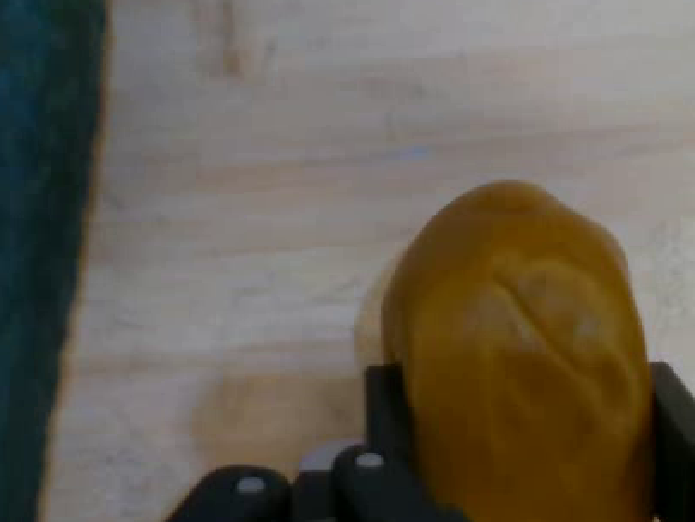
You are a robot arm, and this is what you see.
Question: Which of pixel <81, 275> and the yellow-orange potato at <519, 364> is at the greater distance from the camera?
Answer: pixel <81, 275>

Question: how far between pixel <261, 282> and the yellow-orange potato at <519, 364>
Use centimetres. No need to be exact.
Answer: 13 cm

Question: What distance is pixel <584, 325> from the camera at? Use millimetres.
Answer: 163 mm

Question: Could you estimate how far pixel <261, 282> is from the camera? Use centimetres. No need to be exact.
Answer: 28 cm

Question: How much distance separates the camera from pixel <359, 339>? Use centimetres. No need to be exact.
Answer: 27 cm

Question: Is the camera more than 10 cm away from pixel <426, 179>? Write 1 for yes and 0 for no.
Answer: 1

